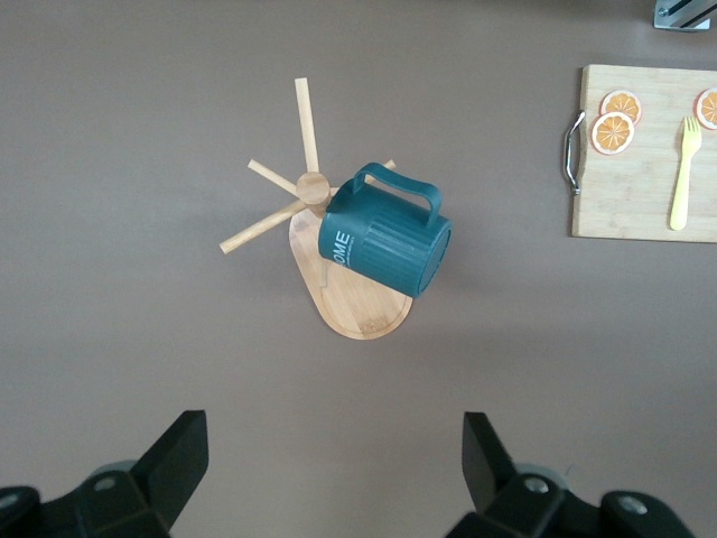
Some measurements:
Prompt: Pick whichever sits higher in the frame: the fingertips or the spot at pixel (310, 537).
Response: the fingertips

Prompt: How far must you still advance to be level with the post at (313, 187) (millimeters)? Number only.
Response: 165

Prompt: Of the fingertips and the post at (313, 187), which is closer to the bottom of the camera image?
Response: the fingertips

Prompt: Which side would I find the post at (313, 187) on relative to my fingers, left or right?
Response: left

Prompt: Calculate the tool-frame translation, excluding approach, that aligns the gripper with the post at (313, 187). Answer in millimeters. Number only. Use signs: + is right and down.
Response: (-26, -111)

